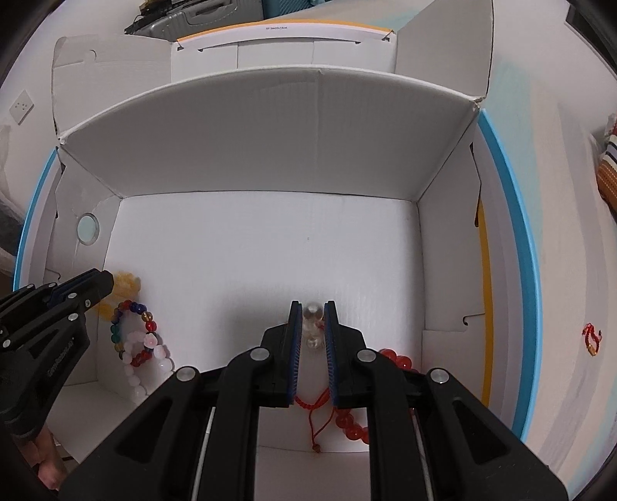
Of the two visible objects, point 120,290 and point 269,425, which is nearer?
point 269,425

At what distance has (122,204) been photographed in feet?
0.679

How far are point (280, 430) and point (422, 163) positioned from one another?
0.744 ft

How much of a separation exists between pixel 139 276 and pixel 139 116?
14.5 cm

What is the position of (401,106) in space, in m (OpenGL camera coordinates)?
(0.049, 0.082, -0.110)

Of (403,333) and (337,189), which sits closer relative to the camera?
(403,333)

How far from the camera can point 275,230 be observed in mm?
195

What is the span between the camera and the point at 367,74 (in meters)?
0.095

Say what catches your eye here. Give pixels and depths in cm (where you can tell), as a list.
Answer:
- clear bead bracelet (312, 322)
- small red bracelet (592, 339)
- box (270, 154): 16.0 cm

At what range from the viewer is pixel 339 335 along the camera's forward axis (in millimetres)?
91

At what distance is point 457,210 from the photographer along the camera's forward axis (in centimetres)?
13.0

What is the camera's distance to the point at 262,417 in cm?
14.6

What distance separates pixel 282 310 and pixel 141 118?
178mm

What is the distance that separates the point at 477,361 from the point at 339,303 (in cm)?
10.8

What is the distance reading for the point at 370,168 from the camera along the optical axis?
0.167m

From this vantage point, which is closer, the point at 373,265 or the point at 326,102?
the point at 326,102

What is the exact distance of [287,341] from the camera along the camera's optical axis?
0.085 metres

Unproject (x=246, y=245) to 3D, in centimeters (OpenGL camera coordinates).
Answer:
(-5.6, 0.5, -19.0)
